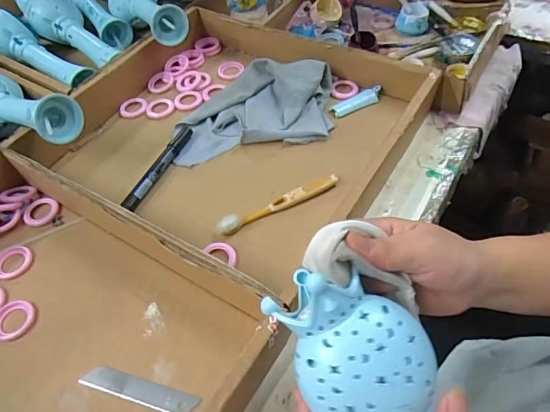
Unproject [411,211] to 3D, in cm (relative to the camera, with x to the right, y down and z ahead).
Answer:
(14.2, 0.5, 43.9)

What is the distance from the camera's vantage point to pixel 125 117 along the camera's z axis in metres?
0.558

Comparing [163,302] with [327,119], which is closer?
[163,302]

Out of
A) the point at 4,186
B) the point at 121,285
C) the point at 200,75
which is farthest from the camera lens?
the point at 200,75

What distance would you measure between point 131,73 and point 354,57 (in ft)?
0.976

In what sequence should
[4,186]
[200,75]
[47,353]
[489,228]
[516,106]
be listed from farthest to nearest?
[489,228] → [516,106] → [200,75] → [4,186] → [47,353]

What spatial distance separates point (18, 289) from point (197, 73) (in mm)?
355

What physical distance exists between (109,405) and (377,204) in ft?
1.013

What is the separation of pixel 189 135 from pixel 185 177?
65 millimetres

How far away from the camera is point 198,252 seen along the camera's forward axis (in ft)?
1.179

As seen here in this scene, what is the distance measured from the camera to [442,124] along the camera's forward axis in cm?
50.7

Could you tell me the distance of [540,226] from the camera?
913mm

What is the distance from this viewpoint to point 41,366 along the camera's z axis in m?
0.358

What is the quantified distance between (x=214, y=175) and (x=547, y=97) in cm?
70.3

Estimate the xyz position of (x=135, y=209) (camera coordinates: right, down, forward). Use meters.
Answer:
(-0.148, 0.003, 0.447)

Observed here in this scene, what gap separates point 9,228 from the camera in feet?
1.470

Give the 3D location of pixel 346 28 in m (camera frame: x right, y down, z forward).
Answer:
(0.108, -0.271, 0.642)

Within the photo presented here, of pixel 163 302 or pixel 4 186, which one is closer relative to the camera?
pixel 163 302

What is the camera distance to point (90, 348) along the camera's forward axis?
1.198ft

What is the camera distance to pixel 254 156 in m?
0.495

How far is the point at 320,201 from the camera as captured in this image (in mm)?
440

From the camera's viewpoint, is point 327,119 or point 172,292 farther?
point 327,119

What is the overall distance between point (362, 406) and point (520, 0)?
27.51 inches
